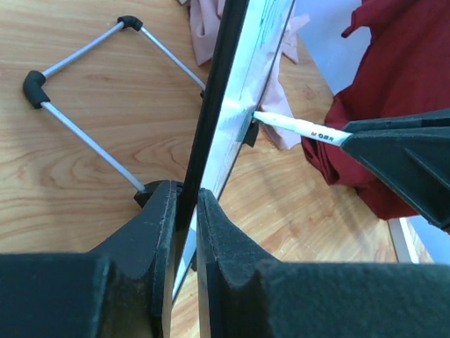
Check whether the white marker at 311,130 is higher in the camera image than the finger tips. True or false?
True.
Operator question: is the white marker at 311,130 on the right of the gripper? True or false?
True.
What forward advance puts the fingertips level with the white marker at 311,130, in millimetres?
The white marker at 311,130 is 91 mm ahead.
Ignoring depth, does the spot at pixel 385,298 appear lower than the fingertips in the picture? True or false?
True.
